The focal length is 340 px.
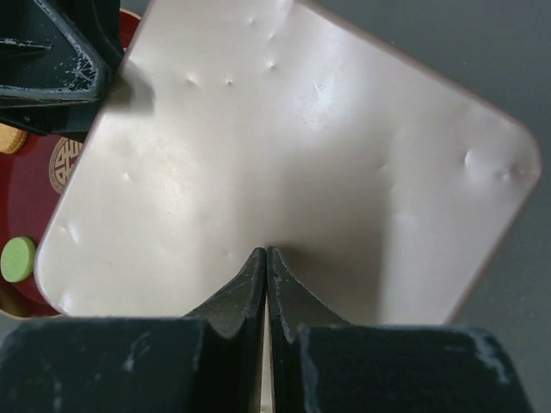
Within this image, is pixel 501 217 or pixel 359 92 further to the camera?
pixel 359 92

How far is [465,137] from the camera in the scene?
12.2cm

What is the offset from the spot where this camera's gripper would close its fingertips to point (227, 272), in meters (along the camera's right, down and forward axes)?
(-0.017, 0.008, 0.001)

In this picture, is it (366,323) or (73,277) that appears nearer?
(366,323)

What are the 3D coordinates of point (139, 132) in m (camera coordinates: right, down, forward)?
(-0.062, -0.035, 0.153)

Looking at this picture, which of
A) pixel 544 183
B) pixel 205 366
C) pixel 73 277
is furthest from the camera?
pixel 544 183

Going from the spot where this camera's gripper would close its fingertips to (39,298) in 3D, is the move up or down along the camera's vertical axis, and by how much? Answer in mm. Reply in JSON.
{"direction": "down", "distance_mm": 64}

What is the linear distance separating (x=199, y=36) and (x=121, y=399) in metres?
0.152

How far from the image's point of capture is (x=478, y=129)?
121 mm

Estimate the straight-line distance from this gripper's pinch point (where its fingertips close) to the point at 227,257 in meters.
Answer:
0.017

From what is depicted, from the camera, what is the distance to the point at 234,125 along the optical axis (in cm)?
14.9

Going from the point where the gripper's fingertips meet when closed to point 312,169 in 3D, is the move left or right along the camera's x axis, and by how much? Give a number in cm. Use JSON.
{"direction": "right", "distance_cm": 1.9}

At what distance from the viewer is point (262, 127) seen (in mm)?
147

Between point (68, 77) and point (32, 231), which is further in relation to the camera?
point (32, 231)

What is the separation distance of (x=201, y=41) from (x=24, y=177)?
318 millimetres

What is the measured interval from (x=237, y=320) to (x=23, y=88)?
5.88 inches

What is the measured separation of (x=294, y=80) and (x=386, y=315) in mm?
103

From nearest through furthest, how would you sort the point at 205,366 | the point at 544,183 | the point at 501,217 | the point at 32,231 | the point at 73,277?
the point at 205,366
the point at 501,217
the point at 73,277
the point at 544,183
the point at 32,231

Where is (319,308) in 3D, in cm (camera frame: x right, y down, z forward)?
(1.1, 2.5, 8.4)

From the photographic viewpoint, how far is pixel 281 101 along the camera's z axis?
14.5cm

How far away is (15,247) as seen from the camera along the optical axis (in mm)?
331

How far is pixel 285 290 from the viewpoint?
9.5 cm

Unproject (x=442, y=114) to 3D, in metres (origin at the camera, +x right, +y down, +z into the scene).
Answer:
(0.063, -0.035, 0.126)

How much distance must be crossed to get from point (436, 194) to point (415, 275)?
3.1 cm

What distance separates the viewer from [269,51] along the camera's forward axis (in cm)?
14.5

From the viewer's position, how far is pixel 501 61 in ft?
0.661

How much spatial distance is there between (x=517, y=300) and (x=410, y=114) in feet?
0.398
